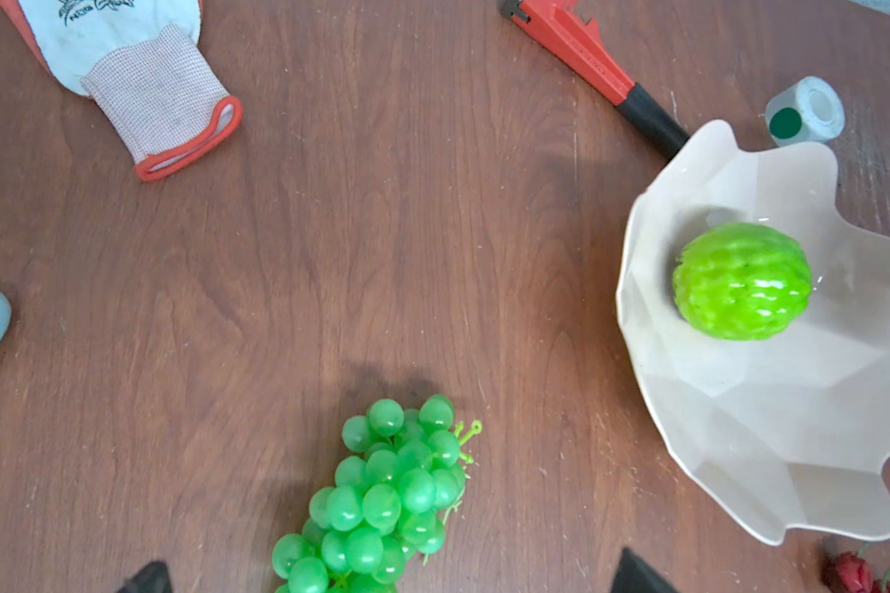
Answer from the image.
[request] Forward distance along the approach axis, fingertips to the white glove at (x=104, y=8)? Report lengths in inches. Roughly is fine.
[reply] 10 inches
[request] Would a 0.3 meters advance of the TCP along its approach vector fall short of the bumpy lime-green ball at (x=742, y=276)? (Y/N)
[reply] N
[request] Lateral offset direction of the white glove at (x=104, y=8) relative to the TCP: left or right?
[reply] left
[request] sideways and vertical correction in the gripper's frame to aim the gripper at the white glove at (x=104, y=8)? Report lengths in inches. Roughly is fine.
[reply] 7 inches to the left / 4 inches up
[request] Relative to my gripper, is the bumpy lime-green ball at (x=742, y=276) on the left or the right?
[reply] right
